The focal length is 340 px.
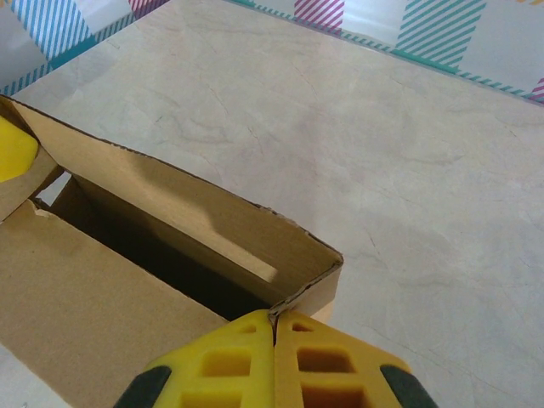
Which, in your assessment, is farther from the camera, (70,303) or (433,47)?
(433,47)

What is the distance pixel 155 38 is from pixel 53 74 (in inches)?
6.26

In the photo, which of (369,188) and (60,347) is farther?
(369,188)

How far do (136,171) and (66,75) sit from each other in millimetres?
473

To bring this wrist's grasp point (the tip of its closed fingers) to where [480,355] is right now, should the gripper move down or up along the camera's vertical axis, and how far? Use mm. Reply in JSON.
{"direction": "down", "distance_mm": 74}

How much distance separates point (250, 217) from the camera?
0.349ft

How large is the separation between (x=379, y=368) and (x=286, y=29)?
52.7 cm

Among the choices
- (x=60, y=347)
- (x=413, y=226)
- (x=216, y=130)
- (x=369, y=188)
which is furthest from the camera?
(x=216, y=130)

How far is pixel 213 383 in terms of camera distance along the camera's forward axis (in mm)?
59

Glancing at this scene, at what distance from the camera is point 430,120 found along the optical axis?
0.371 meters

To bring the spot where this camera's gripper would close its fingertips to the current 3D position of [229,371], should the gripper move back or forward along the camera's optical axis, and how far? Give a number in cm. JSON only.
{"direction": "back", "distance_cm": 2.0}

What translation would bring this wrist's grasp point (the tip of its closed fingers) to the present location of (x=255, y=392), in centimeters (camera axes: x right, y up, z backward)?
(-0.4, 0.4, 3.7)

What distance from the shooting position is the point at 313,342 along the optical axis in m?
0.072

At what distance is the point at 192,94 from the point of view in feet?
1.422

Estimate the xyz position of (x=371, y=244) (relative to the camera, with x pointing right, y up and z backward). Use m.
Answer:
(0.091, -0.035, -0.296)

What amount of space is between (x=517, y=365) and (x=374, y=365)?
0.247m

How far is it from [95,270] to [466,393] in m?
0.249

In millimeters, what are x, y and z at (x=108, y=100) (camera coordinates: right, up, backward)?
(-213, 139, -442)

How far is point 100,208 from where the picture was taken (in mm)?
171

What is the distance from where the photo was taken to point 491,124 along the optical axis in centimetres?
36.0

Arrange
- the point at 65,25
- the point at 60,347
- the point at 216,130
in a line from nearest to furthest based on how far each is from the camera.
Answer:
the point at 60,347 < the point at 216,130 < the point at 65,25

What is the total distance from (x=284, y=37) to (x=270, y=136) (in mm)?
200

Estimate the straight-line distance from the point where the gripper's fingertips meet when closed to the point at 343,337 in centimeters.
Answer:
2.5

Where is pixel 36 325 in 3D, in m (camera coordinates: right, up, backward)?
(-0.089, -0.046, -0.127)

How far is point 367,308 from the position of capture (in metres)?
0.266

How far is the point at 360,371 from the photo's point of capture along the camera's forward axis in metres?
0.061

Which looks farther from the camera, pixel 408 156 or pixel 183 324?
pixel 408 156
